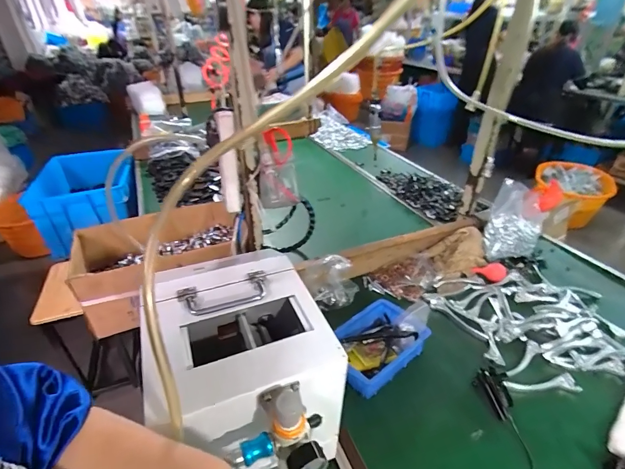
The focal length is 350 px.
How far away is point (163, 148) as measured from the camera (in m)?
1.533

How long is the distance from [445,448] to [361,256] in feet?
1.430

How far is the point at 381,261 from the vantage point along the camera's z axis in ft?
3.051

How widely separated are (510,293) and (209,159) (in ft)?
2.711

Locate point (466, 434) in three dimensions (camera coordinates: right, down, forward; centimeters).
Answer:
(26.7, 34.5, 60.1)

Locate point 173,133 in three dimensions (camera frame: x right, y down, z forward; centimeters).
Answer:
(-63.2, -45.9, 158.3)

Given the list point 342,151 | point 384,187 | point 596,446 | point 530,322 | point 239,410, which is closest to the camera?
point 239,410

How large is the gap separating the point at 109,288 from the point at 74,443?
1.581 ft

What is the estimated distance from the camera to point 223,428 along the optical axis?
39.6 cm

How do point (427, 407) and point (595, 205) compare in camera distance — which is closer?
point (427, 407)

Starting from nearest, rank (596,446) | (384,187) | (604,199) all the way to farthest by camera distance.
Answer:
(596,446) → (384,187) → (604,199)

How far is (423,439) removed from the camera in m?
0.607

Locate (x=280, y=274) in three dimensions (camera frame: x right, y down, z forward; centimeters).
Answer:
(-5.1, 6.3, 54.9)

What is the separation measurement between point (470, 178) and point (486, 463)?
2.399ft

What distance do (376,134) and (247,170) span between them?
84.4 centimetres

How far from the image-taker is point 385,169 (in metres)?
1.499

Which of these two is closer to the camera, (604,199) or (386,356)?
(386,356)

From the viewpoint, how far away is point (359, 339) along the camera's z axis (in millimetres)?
733

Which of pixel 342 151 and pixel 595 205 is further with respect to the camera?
pixel 595 205

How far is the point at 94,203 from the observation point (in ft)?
4.708

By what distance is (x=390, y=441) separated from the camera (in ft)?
1.987

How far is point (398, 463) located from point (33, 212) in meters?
1.542

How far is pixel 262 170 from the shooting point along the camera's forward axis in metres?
0.693
